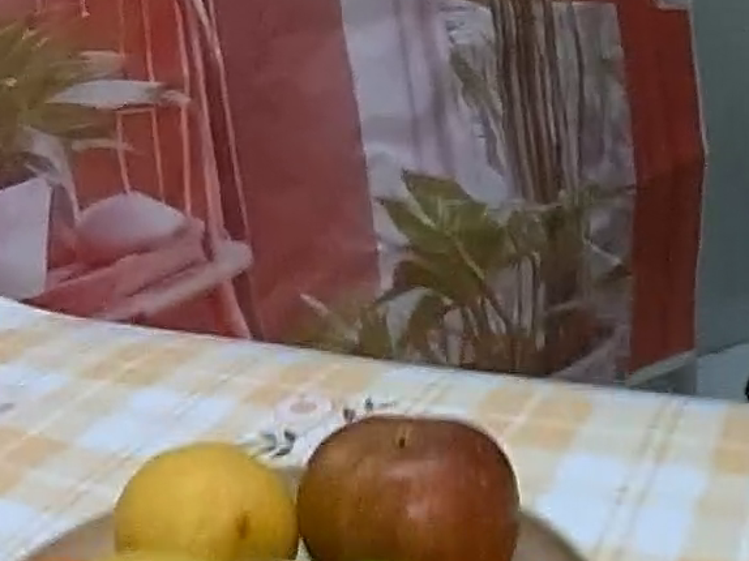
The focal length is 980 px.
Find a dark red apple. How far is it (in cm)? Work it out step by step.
Position in the image: (412, 492)
Opposite edges: (306, 470), (517, 533)
Span in the image = sqrt((517 - 306)^2 + (533 - 470)^2) = 220 px
Physical span: about 6.4 cm
Distance from the camera = focal length * physical span / span in the image = 980 * 6.4 / 220 = 28.5 cm
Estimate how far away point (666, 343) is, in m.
1.000
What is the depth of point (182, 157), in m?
0.738
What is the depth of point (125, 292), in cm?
75.5
